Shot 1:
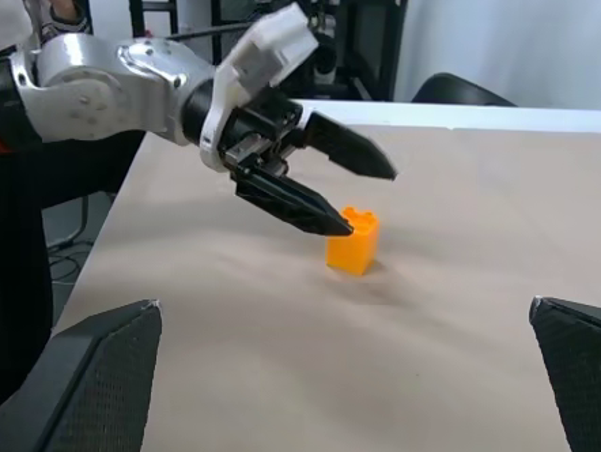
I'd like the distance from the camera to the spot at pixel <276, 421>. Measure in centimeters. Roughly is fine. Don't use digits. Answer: Twenty-eight centimetres.
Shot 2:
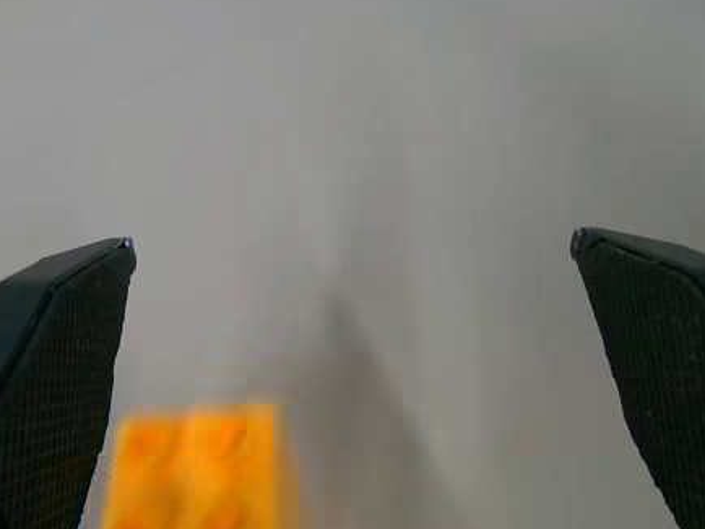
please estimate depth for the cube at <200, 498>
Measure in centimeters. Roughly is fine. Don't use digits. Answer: Twelve centimetres.
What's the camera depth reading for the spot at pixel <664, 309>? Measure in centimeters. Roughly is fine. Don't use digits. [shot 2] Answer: Eight centimetres.
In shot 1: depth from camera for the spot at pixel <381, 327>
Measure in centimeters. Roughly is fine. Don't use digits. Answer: Thirty-five centimetres.
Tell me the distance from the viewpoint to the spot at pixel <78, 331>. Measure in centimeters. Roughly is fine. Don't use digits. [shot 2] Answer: Eight centimetres.
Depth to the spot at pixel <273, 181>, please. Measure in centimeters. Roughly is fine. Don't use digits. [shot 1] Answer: Thirty-three centimetres.
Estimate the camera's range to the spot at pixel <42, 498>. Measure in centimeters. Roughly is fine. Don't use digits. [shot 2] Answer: Seven centimetres.
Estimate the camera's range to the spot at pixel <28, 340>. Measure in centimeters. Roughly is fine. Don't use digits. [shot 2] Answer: Six centimetres.
